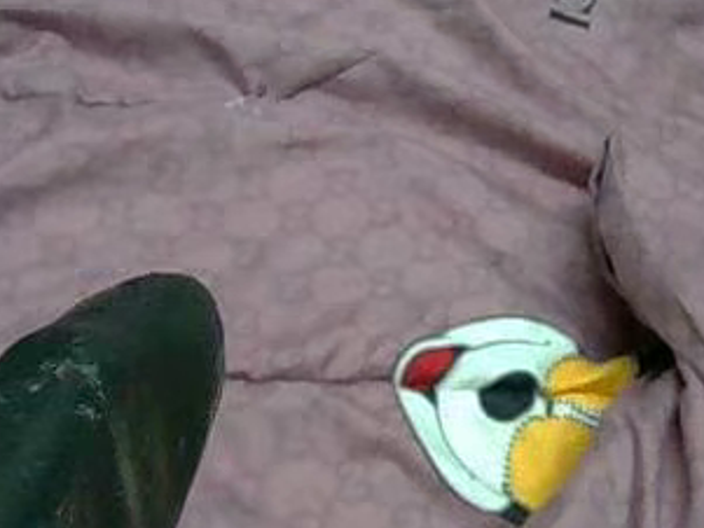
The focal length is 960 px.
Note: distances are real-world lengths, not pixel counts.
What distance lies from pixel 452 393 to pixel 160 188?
0.132 m

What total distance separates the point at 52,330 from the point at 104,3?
0.363 meters

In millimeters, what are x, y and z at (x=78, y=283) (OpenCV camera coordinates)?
(-90, 7, 328)

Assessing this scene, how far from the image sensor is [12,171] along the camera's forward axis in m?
0.352

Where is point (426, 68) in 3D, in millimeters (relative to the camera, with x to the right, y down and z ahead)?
(34, -86, 418)

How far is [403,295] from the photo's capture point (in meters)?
0.340

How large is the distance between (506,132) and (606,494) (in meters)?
0.191

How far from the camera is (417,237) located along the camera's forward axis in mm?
360

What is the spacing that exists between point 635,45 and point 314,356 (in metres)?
0.261

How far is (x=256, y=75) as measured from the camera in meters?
0.402

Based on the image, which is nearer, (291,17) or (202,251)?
(202,251)

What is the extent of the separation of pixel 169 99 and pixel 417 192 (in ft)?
0.349

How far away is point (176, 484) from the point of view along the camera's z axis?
0.093 meters

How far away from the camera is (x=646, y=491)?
25.6cm

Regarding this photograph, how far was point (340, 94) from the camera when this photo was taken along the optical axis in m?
0.406

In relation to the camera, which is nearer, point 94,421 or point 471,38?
point 94,421

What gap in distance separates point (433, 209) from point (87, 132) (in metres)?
0.133

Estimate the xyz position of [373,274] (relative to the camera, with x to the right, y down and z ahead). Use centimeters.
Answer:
(0.8, 0.4, 34.5)

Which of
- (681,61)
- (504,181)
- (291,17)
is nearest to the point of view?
(504,181)

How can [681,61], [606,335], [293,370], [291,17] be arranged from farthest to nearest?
1. [681,61]
2. [291,17]
3. [606,335]
4. [293,370]

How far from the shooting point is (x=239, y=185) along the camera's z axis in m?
0.364

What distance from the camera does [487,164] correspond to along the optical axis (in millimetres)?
395
